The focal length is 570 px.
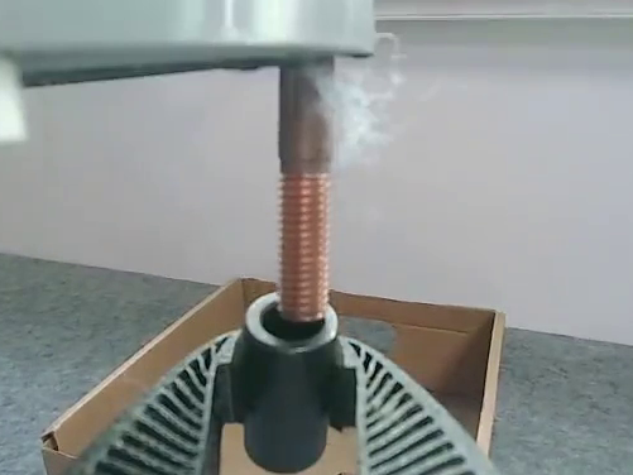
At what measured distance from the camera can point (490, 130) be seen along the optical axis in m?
0.532

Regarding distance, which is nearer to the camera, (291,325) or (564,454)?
(291,325)

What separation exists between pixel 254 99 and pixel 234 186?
3.81 inches

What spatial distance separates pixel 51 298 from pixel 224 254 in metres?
0.189

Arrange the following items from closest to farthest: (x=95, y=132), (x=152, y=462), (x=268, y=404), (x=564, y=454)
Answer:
(x=152, y=462) < (x=268, y=404) < (x=564, y=454) < (x=95, y=132)

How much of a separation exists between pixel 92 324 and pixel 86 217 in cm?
17.8

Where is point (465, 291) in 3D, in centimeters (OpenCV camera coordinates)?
(15.6, 5.6, 58.7)

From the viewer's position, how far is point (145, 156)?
2.162 feet

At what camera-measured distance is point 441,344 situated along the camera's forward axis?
46.7cm

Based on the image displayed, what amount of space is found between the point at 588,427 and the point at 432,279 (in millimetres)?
216

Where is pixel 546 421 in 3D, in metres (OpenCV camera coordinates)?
(0.179, 0.143, 0.434)

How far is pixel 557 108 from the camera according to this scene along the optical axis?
1.655 ft

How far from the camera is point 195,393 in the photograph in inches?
4.13

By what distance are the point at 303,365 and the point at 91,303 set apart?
574 mm

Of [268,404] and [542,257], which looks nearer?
[268,404]

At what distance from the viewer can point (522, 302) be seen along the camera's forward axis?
0.568m

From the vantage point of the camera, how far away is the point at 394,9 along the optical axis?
52.8cm

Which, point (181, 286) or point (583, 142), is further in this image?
point (181, 286)

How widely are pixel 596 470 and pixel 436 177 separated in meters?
0.296

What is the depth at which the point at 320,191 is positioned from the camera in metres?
0.114

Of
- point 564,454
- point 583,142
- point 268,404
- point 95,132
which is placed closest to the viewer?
point 268,404

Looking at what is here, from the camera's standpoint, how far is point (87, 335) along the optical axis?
56.7cm

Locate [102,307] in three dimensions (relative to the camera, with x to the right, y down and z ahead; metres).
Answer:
(-0.225, 0.074, 0.621)
